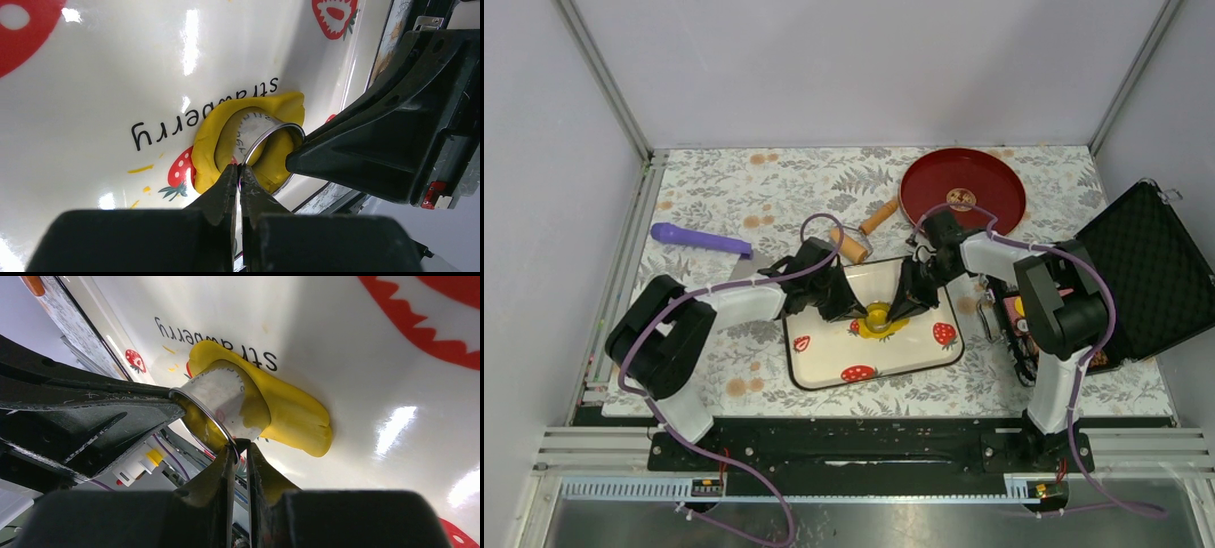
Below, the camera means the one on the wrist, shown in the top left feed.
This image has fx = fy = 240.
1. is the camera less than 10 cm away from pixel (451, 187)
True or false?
false
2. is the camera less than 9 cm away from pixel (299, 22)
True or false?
false
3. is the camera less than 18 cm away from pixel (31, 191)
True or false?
true
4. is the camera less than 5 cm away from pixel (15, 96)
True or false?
false
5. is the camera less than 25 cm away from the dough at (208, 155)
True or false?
true
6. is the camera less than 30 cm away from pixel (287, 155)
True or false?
true
